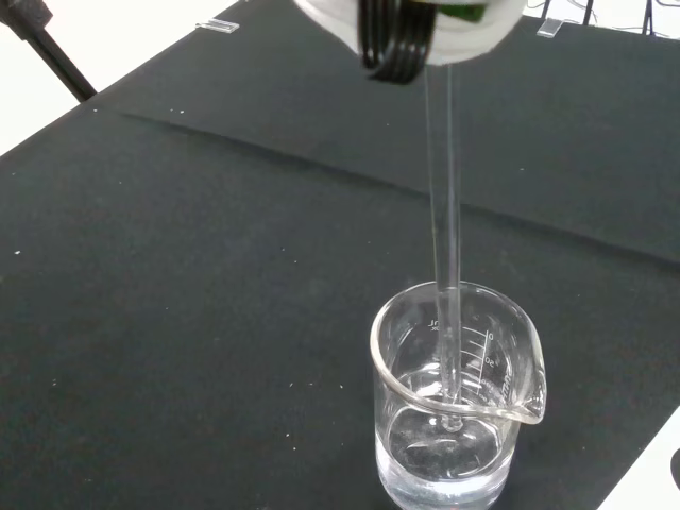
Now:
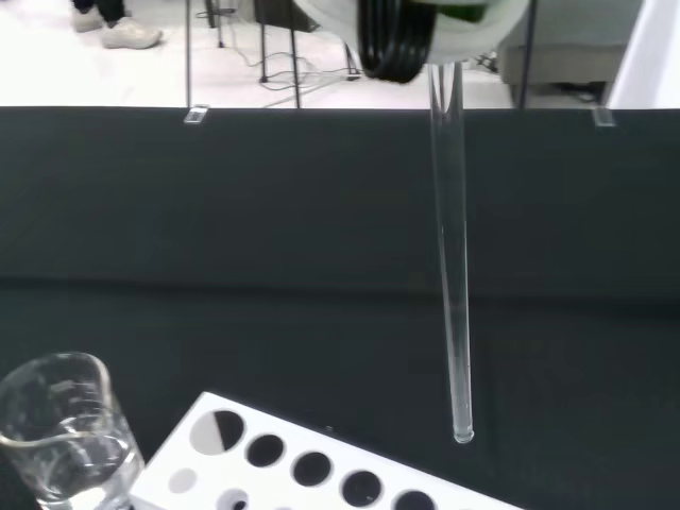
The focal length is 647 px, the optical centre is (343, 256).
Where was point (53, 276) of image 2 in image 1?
[386, 187]
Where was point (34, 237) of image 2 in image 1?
[365, 137]
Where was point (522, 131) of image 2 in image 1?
out of view
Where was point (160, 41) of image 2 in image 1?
out of view
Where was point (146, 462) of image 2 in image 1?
[502, 458]
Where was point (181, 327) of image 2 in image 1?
[543, 290]
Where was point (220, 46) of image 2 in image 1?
out of view
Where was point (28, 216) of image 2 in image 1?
[358, 112]
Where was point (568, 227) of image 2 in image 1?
out of view
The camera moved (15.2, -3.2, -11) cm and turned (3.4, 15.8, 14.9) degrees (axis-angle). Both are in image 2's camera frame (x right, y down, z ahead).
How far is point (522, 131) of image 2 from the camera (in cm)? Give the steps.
Match in image 1: out of view, so can't triangulate
Depth: about 76.5 cm
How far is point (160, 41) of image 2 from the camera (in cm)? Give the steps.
Match in image 1: out of view, so can't triangulate
Depth: about 280.7 cm
